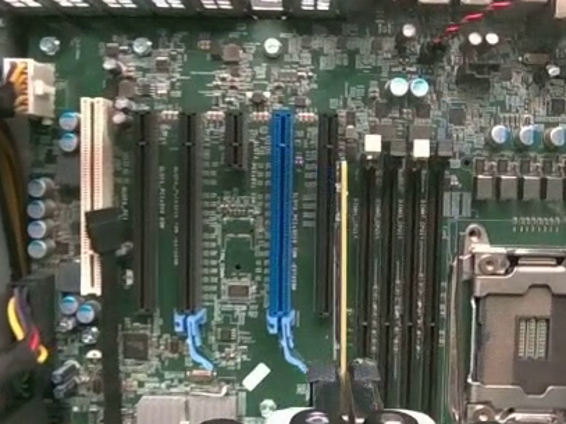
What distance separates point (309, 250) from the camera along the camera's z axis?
252mm

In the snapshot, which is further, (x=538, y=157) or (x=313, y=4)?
(x=538, y=157)

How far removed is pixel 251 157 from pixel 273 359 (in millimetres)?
94

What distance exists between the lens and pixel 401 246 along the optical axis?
249 mm

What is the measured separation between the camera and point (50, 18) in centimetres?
24.8

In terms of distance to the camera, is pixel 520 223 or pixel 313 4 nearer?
pixel 313 4

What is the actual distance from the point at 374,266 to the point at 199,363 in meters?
0.093

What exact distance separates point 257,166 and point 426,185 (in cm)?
7.7

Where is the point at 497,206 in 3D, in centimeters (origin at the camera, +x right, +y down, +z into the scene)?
(9.8, -0.3, 24.6)

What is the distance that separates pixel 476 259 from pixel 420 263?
0.081ft

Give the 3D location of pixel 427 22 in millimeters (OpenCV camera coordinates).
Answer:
(65, -85, 241)

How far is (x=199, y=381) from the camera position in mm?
259

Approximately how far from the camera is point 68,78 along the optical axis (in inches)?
9.84

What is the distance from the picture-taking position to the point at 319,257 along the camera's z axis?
24.5 centimetres

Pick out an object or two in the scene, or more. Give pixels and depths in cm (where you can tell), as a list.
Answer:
- ram [344,273]
- processor socket [536,334]: 24.8 cm

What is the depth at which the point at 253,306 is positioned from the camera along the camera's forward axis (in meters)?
0.255

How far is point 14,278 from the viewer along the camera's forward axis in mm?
256
